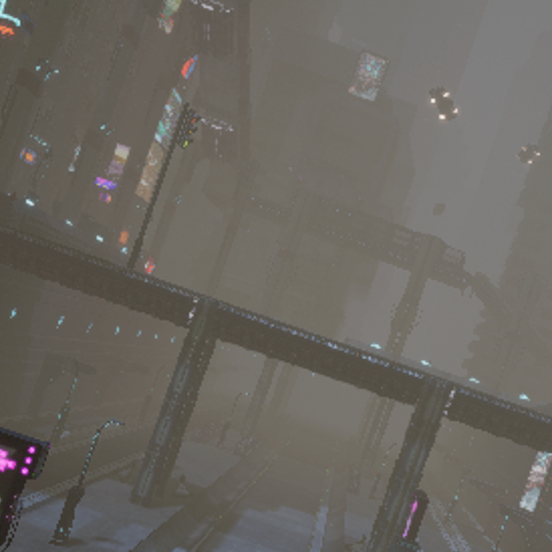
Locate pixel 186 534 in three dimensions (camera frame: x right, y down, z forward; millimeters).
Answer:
(-4950, 14772, 35888)

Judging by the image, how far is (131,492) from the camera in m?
35.8

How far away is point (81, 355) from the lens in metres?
56.2

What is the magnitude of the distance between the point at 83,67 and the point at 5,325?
32433 mm

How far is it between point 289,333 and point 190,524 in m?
13.1

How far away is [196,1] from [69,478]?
44.0 meters

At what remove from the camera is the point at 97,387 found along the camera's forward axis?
62.3 metres

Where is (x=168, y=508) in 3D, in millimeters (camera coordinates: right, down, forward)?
(-5993, 13454, 36662)

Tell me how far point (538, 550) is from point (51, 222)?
4161cm

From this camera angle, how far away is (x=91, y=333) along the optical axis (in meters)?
57.4

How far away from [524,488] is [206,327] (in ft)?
112

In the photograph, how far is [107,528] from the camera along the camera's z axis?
30835 mm

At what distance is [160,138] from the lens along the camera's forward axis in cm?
8662

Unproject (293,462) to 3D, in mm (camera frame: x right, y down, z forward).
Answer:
(2106, 21151, 70651)

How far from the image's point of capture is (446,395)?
34.5 meters

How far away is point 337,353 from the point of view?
115 feet

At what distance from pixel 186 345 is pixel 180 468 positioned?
15.0 meters

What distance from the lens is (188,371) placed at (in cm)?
3639
